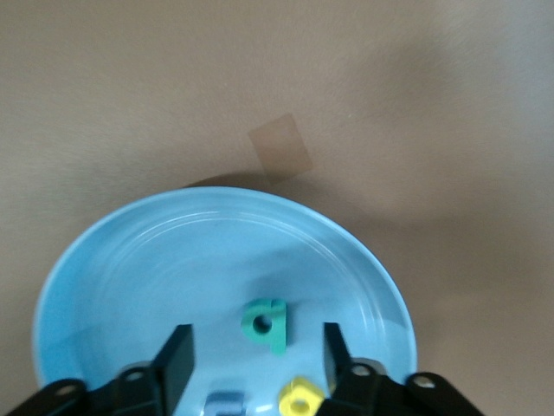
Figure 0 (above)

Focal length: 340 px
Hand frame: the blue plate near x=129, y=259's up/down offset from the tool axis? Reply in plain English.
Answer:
Target offset 3.6 centimetres up.
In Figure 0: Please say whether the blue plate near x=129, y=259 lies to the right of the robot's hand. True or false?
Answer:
False.
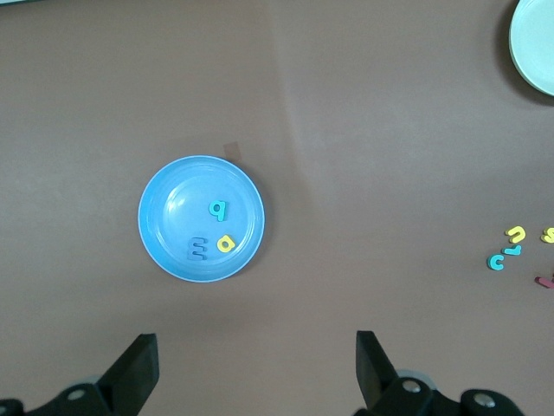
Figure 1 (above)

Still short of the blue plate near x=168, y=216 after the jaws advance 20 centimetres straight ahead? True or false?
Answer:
True.
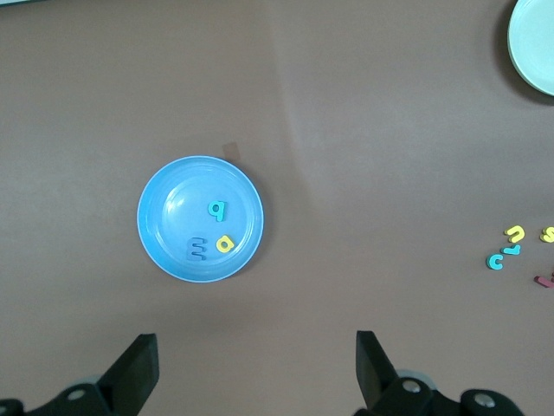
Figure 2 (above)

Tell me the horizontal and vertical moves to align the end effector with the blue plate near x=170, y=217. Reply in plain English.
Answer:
Translate 16.7 centimetres left and 2.1 centimetres up.
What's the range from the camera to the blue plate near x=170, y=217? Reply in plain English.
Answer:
Maybe 54.1 centimetres.
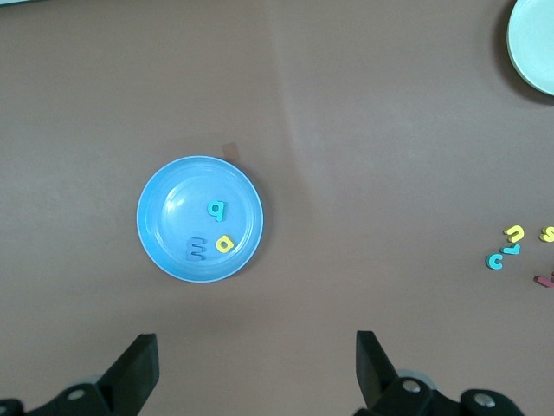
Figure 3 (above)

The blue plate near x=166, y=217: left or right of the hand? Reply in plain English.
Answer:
From what I can see, left.
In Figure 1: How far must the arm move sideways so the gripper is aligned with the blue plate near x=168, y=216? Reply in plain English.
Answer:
It's 17.0 centimetres left.
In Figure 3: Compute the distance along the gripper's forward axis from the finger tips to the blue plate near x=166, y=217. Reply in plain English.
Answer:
37.9 centimetres along the approach axis.
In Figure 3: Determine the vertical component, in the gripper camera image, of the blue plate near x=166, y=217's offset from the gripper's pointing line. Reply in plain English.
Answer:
Go 1.9 centimetres up.
